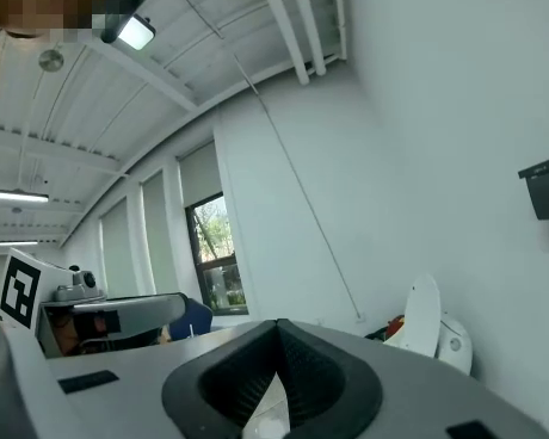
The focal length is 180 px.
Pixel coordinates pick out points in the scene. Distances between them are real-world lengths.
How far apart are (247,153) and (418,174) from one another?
4.645ft

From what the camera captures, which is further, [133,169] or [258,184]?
[133,169]

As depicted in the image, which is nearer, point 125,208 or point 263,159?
point 263,159

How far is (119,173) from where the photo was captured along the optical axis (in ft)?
7.364

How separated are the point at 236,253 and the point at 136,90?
197.9 cm

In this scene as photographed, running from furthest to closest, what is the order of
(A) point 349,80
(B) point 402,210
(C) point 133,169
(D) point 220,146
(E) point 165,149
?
1. (C) point 133,169
2. (E) point 165,149
3. (D) point 220,146
4. (A) point 349,80
5. (B) point 402,210

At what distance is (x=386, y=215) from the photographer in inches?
47.51

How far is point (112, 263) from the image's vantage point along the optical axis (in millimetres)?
2517

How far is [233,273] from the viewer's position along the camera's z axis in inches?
78.30

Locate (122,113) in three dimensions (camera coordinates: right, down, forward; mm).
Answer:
(-1727, -1233, 1543)

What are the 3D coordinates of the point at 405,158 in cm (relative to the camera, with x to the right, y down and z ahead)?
(92.9, -45.0, 109.6)

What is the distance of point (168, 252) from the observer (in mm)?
2065

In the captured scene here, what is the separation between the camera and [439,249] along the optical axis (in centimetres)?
88.8

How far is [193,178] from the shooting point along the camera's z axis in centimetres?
213.5

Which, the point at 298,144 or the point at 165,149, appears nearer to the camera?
the point at 298,144

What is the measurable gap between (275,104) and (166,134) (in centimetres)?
136.2

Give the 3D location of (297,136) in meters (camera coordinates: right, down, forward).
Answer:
(0.203, -0.732, 1.514)

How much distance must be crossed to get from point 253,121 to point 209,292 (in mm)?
2041

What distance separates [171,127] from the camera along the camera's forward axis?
1.848m

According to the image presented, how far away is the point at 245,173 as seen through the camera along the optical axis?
166.1cm

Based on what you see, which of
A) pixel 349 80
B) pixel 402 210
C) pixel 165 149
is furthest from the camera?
pixel 165 149

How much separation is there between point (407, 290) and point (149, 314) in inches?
59.73

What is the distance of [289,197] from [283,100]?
3.239 ft
